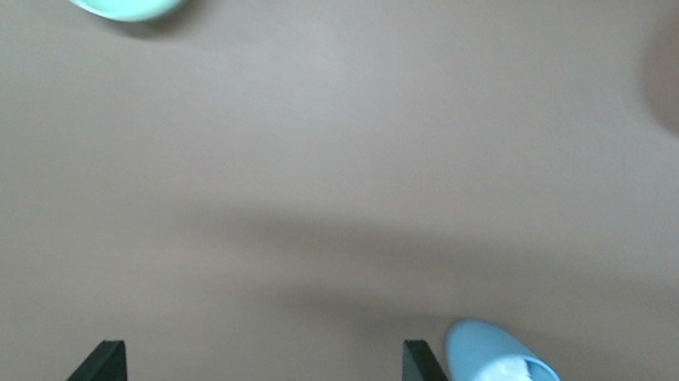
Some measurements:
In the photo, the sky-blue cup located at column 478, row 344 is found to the right of the gripper.
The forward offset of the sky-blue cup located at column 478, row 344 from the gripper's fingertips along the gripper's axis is 0.248 meters.
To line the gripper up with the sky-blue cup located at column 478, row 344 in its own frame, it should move 0.175 meters to the right and 0.114 meters down.
